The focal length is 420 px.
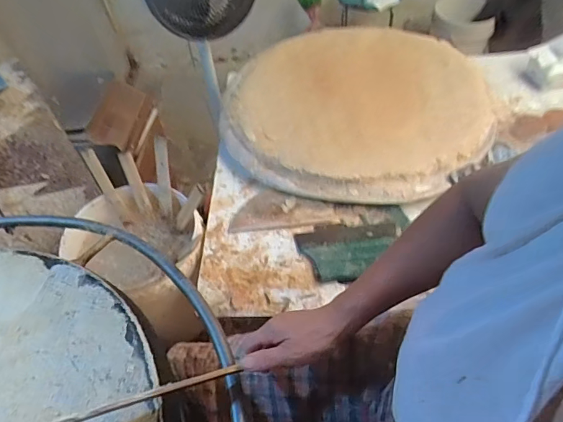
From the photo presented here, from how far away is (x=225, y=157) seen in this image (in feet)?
3.299

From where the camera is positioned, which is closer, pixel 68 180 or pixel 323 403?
pixel 323 403

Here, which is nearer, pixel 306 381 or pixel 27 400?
pixel 27 400

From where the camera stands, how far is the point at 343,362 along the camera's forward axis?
1.887 ft

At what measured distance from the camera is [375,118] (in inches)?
38.55

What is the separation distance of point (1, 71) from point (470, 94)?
109.7 cm

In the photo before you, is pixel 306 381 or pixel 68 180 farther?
pixel 68 180

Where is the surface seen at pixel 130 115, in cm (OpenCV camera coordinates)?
(-50.1, -31.8, 139.5)

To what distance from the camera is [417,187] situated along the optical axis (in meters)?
0.875

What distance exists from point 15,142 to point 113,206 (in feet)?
0.812

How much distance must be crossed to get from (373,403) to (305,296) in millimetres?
266

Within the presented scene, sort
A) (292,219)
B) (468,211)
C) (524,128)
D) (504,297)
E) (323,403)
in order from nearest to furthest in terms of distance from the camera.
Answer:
(504,297) < (468,211) < (323,403) < (292,219) < (524,128)

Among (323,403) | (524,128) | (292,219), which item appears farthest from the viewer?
(524,128)

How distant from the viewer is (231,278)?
2.637ft

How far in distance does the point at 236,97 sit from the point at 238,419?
826 mm

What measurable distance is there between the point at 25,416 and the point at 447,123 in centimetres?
92.9

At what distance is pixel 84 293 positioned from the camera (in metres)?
0.584

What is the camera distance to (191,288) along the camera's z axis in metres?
0.604

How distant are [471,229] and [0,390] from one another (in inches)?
22.55

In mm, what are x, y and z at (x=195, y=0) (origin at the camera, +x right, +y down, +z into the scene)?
(-207, -504, 1006)

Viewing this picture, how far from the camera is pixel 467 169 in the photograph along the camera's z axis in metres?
0.894

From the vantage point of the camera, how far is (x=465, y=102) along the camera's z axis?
1026mm

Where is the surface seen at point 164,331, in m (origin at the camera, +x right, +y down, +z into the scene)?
(-0.220, 0.226, 0.787)
